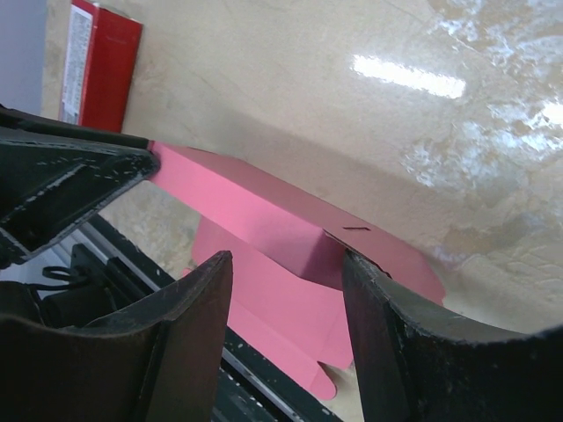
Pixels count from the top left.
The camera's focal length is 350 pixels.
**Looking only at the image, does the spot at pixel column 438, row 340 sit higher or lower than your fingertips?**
The spot at pixel column 438, row 340 is lower in the image.

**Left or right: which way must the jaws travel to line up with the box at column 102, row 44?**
Pretty sure it's left.

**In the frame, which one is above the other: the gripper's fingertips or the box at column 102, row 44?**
In the frame, the box at column 102, row 44 is above the gripper's fingertips.

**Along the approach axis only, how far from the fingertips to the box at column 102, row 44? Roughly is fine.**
About 0.23 meters along the axis.

